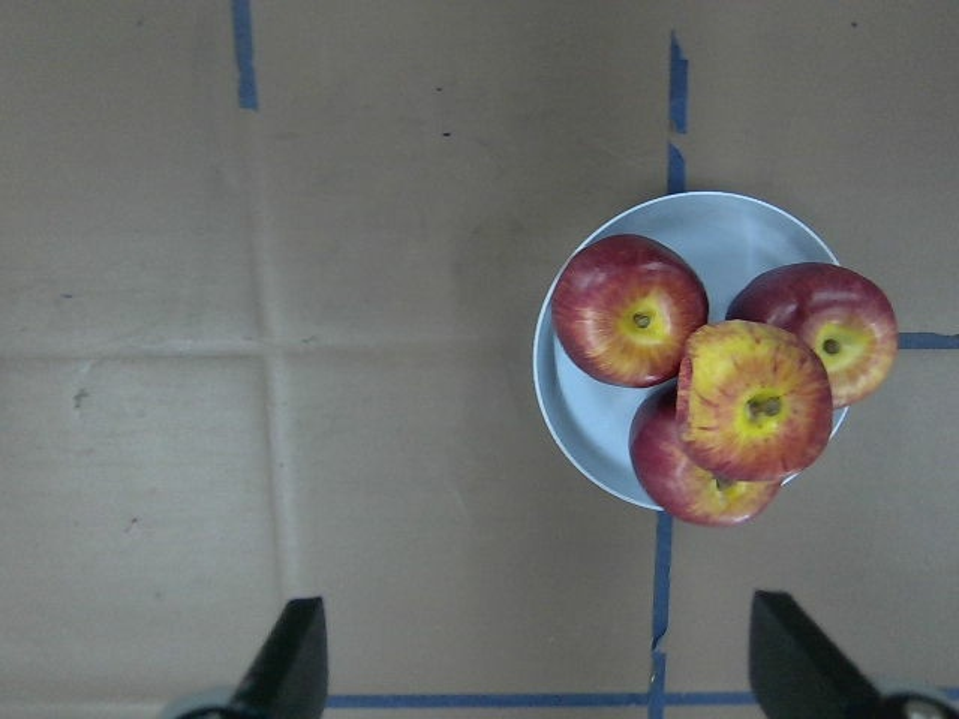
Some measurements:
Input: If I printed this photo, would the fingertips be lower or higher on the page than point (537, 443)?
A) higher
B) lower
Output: B
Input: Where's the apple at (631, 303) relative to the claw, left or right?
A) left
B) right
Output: B
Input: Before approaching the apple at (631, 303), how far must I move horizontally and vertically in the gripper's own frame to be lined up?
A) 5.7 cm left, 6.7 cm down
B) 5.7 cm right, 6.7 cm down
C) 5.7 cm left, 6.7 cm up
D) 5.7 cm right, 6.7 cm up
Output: D
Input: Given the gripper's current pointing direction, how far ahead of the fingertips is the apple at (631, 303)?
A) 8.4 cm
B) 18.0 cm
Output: B
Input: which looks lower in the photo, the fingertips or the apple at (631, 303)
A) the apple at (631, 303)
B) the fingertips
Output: B
